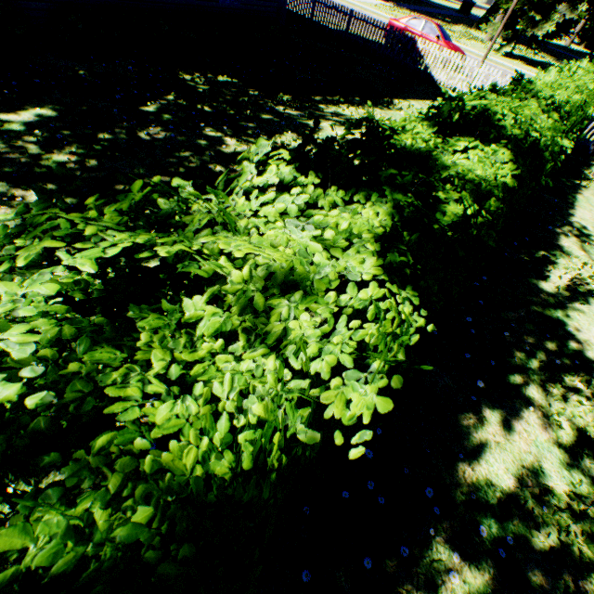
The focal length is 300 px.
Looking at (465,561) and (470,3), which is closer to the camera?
(465,561)

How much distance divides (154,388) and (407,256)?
1.51 metres

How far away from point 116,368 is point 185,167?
18.3 feet

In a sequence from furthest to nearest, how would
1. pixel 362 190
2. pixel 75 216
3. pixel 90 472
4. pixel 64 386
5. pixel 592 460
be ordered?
pixel 592 460
pixel 362 190
pixel 75 216
pixel 64 386
pixel 90 472

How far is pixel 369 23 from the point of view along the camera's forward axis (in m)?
15.0

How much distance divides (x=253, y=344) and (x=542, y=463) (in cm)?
421

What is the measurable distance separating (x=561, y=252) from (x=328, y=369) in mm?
8117

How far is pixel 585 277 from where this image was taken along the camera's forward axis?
6.12 meters

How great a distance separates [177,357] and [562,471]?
181 inches

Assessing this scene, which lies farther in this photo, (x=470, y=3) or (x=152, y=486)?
(x=470, y=3)

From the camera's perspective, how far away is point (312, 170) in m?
2.13

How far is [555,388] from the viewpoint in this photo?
4238 millimetres

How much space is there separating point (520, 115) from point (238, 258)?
17.0 ft

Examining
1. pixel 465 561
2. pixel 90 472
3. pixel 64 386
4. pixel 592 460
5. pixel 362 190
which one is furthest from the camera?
pixel 592 460

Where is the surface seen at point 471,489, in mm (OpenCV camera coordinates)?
(1859, 2047, 3156)

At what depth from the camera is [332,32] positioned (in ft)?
53.5

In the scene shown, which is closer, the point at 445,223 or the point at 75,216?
the point at 75,216

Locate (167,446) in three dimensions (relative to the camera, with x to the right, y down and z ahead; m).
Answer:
(-1.22, 1.41, 2.80)

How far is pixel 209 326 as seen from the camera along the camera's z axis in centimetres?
121

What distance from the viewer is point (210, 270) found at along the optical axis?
1212 mm

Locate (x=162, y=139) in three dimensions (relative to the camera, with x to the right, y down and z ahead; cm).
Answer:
(-281, -330, 622)

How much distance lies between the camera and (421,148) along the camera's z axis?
9.12 feet

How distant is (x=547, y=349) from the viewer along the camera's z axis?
4.69m
